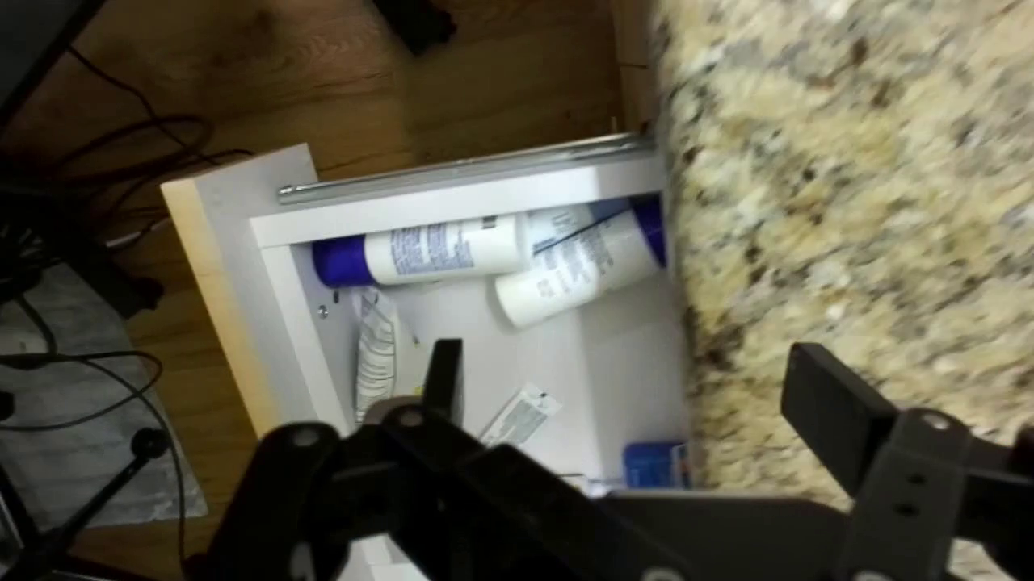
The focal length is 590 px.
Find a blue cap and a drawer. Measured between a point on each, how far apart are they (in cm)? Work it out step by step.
Blue cap: pixel (339, 255), depth: about 29.5 cm
Drawer: pixel (288, 219), depth: about 27.5 cm
Gap across the image: about 2.3 cm
Depth gap = 29.5 - 27.5 = 2.0 cm
Total distance = sqrt(gap across the image^2 + depth gap^2) = sqrt(2.3^2 + 2.0^2) = 3.0 cm
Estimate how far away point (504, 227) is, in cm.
28.9
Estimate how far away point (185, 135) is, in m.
1.077
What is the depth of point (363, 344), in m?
0.317
